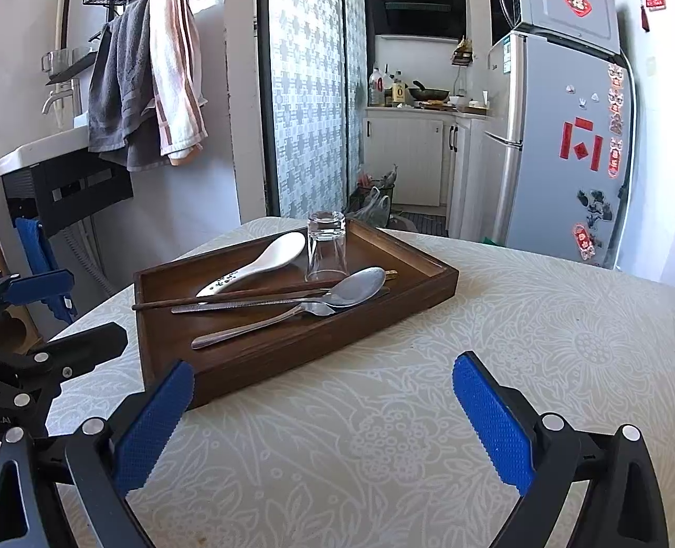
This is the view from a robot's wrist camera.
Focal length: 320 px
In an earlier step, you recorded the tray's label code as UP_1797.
1. Looking at this photo, what's the depth of the point at column 229, row 177? Give it in centimetres.
71.4 centimetres
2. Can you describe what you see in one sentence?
A brown wooden tray holding a clear glass, spoons and other utensils sits on a patterned tablecloth, with a kitchen area and a fridge in the background.
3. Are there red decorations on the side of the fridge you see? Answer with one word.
Yes
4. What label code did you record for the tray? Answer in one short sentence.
The label code I recorded was UP_1797.
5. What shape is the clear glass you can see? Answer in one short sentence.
The glass is roughly cylindrical.
6. Please report the distance between the lens and the metal spoon at column 291, row 314. Give it in centimetres.
26.0 centimetres
